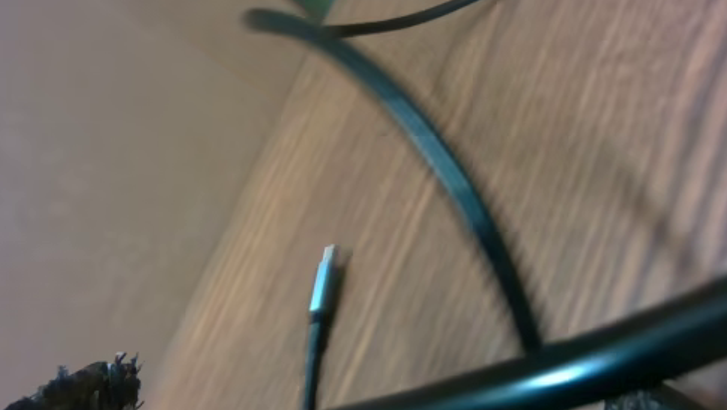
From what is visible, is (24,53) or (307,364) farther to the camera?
(24,53)

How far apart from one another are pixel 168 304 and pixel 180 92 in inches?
5.12

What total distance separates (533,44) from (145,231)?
23.4cm

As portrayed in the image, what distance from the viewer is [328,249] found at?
0.219m

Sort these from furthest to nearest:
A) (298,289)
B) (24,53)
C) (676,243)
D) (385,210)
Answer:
(24,53), (298,289), (385,210), (676,243)

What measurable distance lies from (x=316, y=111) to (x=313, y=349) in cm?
14.7

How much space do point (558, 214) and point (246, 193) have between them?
8.50 inches

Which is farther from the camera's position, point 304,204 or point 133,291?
point 133,291

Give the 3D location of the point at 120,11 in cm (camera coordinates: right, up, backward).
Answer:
(-13.4, 10.7, -27.0)

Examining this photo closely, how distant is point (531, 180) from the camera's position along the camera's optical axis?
15.7 centimetres

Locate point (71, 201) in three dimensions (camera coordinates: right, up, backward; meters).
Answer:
(-0.160, 0.002, -0.266)

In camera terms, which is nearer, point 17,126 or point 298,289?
point 298,289

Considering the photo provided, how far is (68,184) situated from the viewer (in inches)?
10.42

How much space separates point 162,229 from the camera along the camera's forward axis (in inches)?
11.62

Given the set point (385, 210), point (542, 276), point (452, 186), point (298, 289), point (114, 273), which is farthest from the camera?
point (114, 273)

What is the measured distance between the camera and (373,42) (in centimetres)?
27.5

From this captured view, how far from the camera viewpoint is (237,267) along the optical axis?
280 mm

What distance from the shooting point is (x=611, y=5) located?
16.3cm

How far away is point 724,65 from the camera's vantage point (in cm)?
12.7

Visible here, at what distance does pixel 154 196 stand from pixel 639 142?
256 mm

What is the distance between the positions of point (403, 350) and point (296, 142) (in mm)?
161

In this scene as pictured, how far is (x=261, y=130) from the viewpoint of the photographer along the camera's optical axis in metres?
0.325

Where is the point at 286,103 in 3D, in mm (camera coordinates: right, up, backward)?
(-51, 67, -325)
